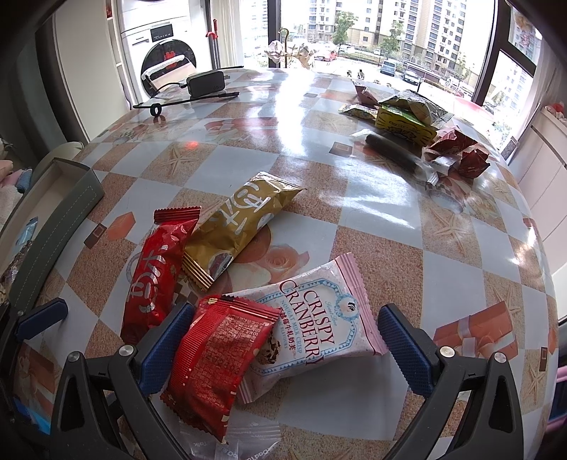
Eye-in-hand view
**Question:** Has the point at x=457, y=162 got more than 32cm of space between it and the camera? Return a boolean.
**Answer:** False

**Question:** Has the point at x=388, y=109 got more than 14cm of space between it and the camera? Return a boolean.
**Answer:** True

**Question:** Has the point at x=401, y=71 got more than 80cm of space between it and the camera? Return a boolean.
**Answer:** True

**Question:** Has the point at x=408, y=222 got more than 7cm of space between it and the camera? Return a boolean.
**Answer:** True

